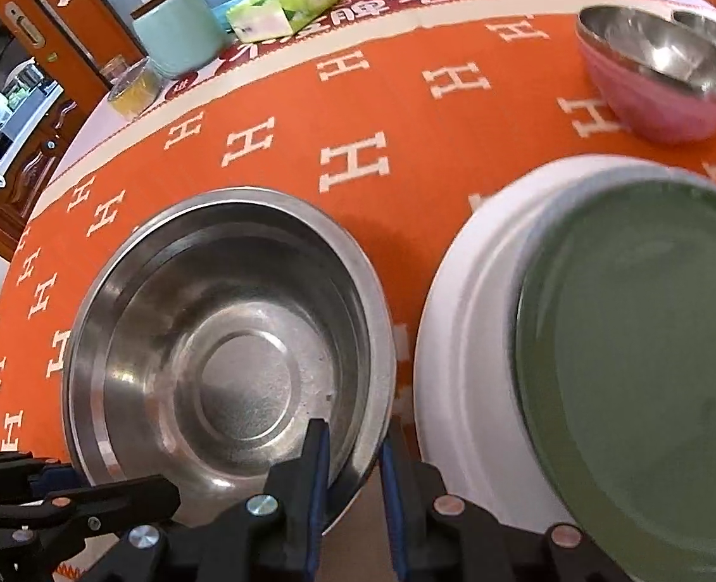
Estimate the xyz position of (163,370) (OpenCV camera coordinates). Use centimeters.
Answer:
(-9.8, 3.8, 17.4)

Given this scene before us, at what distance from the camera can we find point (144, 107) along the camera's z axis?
444 mm

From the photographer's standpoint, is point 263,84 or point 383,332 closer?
point 383,332

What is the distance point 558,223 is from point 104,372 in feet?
0.702

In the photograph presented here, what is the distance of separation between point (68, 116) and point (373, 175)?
5.941 feet

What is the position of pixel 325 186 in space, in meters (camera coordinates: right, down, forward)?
(-0.020, -0.066, 0.237)

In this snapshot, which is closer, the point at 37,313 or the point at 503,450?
the point at 503,450

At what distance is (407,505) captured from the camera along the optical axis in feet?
0.253

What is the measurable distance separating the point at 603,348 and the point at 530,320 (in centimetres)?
3.6

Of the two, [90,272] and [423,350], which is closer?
[423,350]

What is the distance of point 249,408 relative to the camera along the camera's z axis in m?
0.166

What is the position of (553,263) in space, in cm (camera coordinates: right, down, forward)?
(7.4, -1.2, 13.4)

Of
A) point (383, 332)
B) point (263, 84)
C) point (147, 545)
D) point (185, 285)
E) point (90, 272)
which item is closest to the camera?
point (147, 545)

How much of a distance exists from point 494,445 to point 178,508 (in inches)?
4.96

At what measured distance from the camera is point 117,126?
46.1 centimetres

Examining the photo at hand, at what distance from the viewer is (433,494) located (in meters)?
0.082

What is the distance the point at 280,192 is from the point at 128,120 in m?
0.478

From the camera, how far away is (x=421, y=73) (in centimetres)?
27.7

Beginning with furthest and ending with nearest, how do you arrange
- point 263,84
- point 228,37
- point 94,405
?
point 228,37 > point 263,84 > point 94,405

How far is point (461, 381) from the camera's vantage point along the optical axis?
5.51 inches

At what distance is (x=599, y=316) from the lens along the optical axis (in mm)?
129

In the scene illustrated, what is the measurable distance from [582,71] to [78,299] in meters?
0.461

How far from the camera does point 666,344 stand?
0.122m
